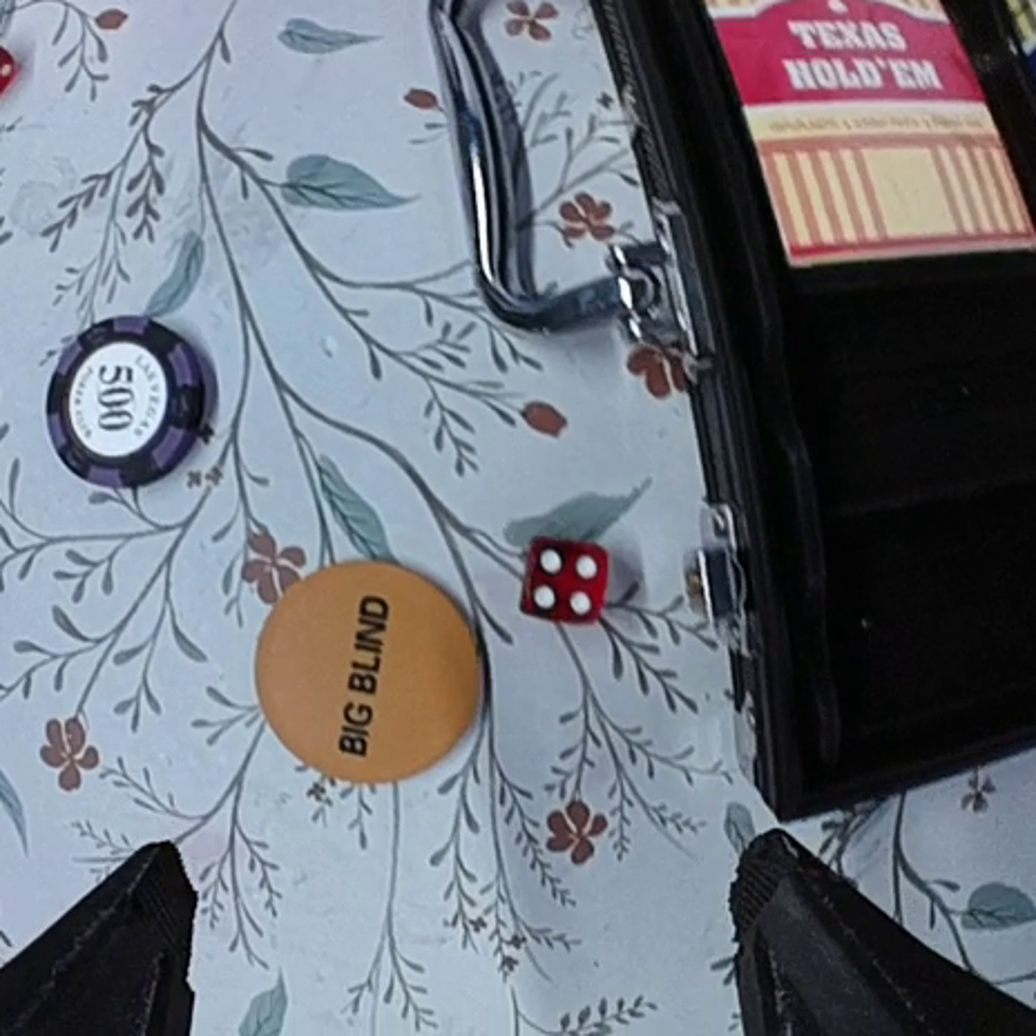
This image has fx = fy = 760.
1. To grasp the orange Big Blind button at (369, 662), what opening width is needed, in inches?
1.9 inches
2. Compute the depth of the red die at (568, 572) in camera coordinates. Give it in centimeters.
14.3 centimeters
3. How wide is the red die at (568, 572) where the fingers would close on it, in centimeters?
1.5 centimeters
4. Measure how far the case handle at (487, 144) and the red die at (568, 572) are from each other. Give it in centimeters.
9.3 centimeters
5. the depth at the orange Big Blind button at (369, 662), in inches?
6.2 inches
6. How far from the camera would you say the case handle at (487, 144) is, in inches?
6.1 inches
